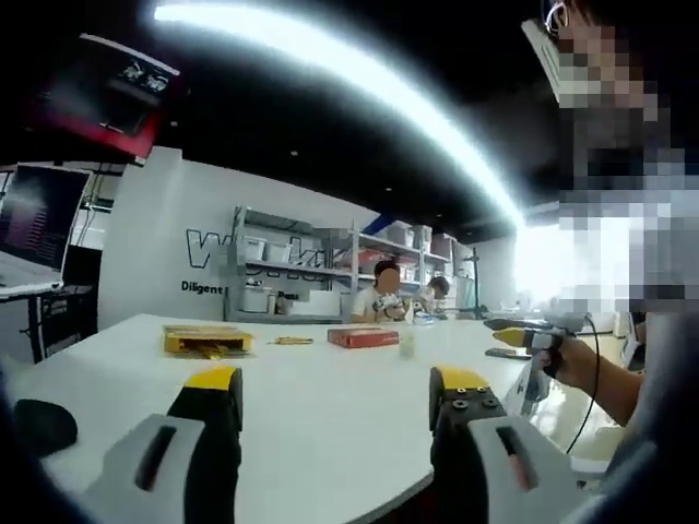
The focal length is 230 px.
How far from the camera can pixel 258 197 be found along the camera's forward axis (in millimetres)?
2943

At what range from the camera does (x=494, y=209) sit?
404.5 centimetres

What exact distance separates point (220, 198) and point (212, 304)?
1.367 metres

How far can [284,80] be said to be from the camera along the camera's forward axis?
66.32 inches

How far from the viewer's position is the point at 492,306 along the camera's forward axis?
408.3 cm

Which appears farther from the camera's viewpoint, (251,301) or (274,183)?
(274,183)

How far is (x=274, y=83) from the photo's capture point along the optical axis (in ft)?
5.624

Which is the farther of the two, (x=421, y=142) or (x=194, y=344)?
(x=421, y=142)

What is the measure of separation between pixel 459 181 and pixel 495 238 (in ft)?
6.578

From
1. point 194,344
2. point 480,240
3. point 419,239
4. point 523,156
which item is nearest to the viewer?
point 194,344

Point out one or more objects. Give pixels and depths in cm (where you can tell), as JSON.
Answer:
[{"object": "yellow box", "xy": [205, 340]}, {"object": "black mouse", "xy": [38, 426]}, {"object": "small flat yellow coffee pouch", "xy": [292, 341], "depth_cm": 80.0}, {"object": "white table", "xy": [317, 403], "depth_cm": 31.9}, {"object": "red box", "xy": [363, 337], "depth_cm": 78.9}, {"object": "pale cup", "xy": [409, 344], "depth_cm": 65.9}]

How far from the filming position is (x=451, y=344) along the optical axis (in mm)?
808

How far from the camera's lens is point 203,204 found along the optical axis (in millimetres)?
2492

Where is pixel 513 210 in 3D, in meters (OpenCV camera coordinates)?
(3.296, -1.072, 3.518)

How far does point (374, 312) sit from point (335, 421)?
5.009ft

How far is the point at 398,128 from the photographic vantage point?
236.5 centimetres

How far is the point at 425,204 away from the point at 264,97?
10.836 feet

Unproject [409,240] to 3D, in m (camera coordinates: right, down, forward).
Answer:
(1.082, -0.412, 3.787)
